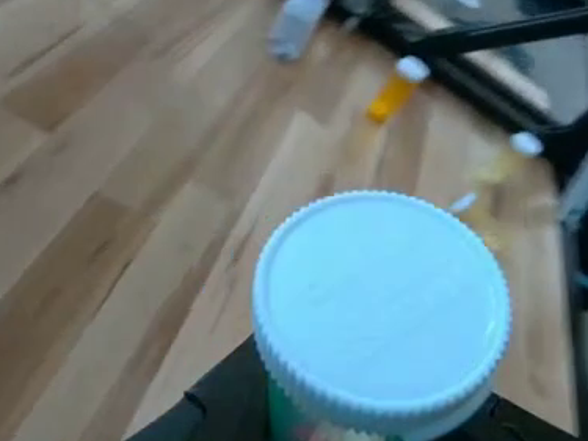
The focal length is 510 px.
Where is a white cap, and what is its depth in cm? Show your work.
Pixel: (381, 303)
Opposite edges: (255, 282), (507, 345)
Size in pixels = sqrt((507 - 255)^2 + (345 - 282)^2) = 260 px
True size ≈ 3.1 cm
Distance from the camera = focal length * true size / size in pixels = 510 * 3.1 / 260 = 6.1 cm
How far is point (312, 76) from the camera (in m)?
0.501
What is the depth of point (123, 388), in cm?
26.7
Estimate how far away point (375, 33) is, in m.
0.590
